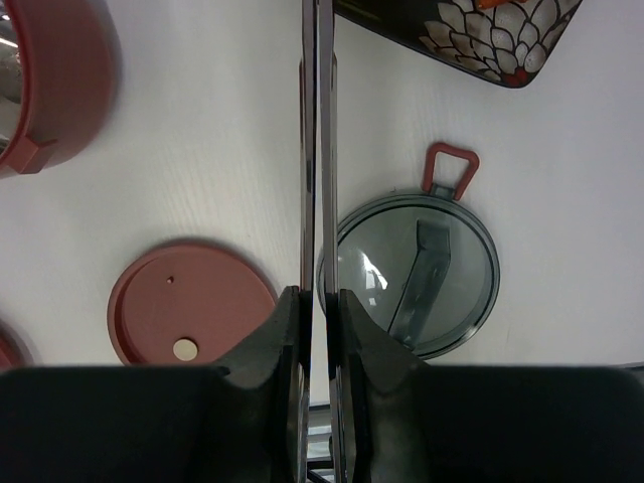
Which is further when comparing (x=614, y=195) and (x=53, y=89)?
(x=614, y=195)

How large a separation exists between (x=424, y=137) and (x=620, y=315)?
0.744 ft

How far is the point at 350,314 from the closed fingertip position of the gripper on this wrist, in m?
0.04

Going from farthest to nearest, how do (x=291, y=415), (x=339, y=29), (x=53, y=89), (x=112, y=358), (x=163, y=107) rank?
(x=112, y=358) > (x=163, y=107) > (x=339, y=29) > (x=53, y=89) > (x=291, y=415)

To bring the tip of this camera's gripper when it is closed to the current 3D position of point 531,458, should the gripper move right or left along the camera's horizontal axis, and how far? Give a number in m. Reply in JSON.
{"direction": "right", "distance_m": 0.017}

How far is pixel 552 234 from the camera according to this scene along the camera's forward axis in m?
0.30

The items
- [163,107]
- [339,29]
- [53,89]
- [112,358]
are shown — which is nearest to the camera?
[53,89]

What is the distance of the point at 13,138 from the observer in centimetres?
20.0

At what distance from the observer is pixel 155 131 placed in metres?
0.29

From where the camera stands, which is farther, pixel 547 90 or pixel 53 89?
pixel 547 90

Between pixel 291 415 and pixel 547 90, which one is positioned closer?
pixel 291 415

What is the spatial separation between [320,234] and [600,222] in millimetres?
216

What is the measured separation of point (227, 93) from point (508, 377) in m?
0.28

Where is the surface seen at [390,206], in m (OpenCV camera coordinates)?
(0.047, -0.029, 0.289)

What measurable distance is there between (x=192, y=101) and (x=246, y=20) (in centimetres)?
6.6

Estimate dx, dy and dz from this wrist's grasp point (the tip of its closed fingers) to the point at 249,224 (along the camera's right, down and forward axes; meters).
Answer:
(-0.059, -0.036, 0.162)

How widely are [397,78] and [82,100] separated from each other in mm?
202

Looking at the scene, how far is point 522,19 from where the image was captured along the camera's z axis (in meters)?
0.24

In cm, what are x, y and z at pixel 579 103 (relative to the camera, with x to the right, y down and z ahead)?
(17.6, -9.9, 27.1)

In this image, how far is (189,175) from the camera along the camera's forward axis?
11.80 inches

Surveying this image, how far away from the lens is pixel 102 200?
0.31 m

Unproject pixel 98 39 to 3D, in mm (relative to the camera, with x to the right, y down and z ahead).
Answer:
(-145, -131, 247)

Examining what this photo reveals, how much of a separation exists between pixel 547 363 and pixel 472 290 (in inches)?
4.36

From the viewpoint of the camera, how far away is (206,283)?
0.33 metres

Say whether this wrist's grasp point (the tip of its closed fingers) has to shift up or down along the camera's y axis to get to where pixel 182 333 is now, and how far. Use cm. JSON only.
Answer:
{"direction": "down", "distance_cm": 5.7}

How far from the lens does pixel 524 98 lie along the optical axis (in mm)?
272

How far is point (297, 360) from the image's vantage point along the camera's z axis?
3.70 inches
